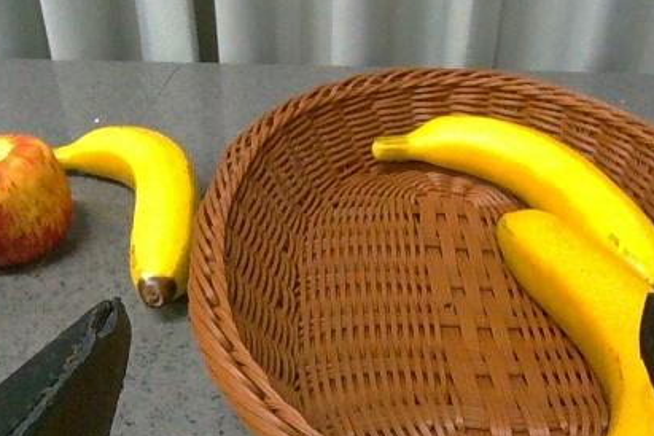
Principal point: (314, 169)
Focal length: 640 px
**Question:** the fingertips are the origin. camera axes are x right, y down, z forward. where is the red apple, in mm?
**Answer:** [-171, -8, 228]

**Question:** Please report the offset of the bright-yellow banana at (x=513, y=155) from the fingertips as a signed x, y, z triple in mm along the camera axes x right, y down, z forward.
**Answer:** [113, -32, 285]

